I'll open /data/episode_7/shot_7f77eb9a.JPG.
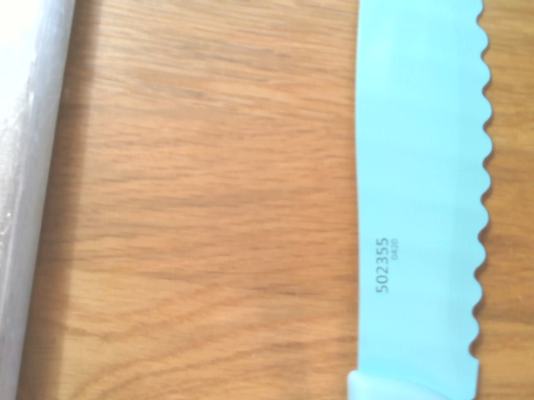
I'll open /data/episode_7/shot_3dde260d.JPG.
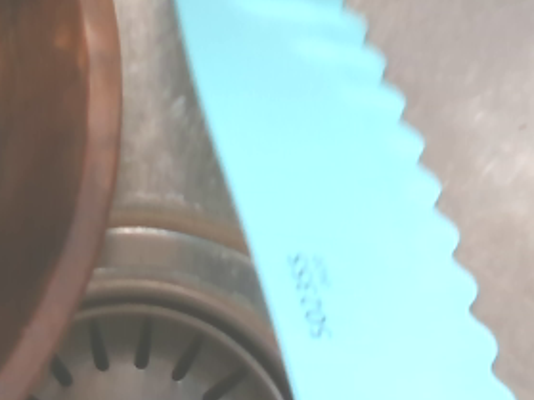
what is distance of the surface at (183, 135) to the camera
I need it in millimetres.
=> 235 millimeters
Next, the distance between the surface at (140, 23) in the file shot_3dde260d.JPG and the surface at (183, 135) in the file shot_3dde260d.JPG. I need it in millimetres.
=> 25 millimeters
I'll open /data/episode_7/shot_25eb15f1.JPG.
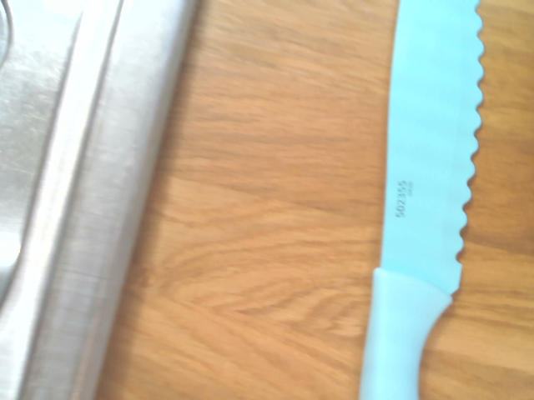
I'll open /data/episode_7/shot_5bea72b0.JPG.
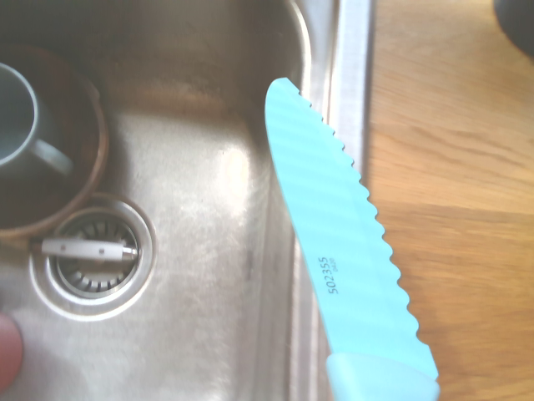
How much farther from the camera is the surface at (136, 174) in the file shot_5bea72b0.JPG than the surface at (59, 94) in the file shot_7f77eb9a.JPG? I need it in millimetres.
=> 347 millimeters
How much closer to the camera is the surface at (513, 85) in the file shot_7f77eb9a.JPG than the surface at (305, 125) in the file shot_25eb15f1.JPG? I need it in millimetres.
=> 65 millimeters
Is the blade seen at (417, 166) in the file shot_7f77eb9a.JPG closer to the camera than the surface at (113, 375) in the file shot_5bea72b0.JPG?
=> yes
